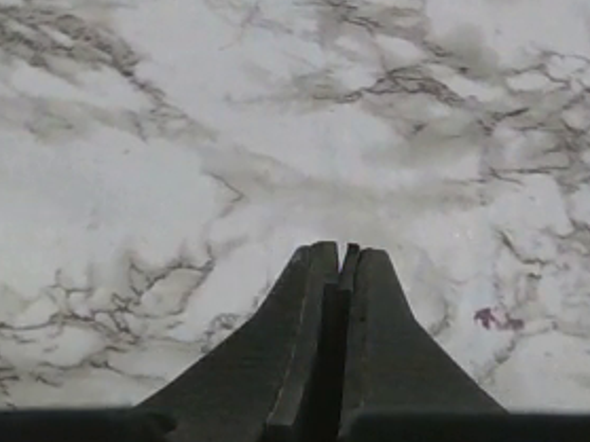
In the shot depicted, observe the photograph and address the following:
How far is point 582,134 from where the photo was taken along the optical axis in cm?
37.9

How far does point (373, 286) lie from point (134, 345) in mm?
201

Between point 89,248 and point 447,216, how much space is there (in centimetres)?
14.5

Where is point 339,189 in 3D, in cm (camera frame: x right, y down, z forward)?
(1.8, -1.3, 33.5)

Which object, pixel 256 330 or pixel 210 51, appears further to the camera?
pixel 210 51

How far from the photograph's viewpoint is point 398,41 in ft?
1.15

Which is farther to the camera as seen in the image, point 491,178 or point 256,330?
point 491,178

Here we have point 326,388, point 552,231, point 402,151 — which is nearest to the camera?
point 326,388

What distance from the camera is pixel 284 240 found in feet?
1.07

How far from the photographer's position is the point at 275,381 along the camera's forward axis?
0.285 feet

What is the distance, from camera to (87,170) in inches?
11.92

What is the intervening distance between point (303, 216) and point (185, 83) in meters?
0.07

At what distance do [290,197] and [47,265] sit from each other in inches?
3.62

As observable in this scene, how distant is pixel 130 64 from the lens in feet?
1.02

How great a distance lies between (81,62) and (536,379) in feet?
0.75

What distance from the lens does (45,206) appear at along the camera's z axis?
0.30 metres

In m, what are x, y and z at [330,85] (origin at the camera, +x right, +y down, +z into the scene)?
(0.015, -0.055, 0.337)

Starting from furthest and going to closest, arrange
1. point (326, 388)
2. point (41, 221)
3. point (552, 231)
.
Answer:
point (552, 231) → point (41, 221) → point (326, 388)

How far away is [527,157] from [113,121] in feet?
0.59

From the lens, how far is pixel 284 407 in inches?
3.12

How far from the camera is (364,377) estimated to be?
8.7 centimetres

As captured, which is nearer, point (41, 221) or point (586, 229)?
point (41, 221)

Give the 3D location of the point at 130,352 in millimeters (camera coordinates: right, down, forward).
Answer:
(-57, 46, 304)
